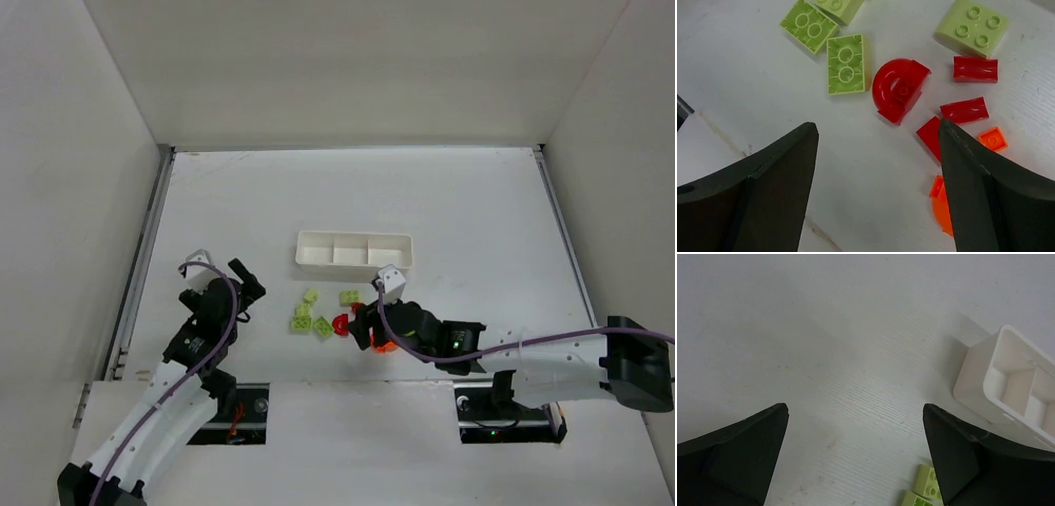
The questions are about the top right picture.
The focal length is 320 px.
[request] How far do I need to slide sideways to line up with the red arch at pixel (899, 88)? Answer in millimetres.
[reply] Looks like 14 millimetres to the right.
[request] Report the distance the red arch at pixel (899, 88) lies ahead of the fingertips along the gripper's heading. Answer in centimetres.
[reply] Around 7.4 centimetres forward.
